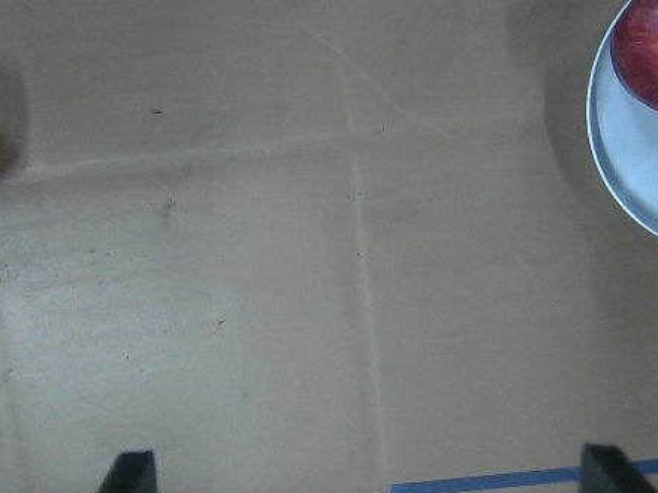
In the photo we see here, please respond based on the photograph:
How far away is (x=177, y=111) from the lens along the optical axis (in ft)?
1.425

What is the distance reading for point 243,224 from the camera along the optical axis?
0.447 metres

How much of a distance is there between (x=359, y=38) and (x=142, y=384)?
0.876 ft

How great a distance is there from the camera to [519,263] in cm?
45.3

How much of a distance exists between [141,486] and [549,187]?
1.199ft

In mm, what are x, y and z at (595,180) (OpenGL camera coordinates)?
(170, 42, -444)

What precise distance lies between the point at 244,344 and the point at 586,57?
284 millimetres

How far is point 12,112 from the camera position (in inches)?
17.08

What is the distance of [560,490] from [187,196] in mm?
319

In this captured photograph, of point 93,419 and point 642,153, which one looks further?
point 93,419

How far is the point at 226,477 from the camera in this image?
47.7 cm

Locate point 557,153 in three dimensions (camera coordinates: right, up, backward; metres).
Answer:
(0.144, 0.059, -0.441)

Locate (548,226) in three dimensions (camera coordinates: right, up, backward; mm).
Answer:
(140, 13, -449)

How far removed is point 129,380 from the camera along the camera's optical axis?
0.465 m

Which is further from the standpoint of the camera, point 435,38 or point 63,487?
point 63,487

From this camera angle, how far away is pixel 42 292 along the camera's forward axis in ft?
1.489

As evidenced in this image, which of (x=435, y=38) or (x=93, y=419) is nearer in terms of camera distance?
(x=435, y=38)

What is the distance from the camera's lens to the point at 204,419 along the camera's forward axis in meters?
0.470

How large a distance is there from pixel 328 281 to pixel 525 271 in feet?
0.420

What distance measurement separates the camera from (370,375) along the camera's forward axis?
0.466 meters

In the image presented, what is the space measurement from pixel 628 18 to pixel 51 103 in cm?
34.6
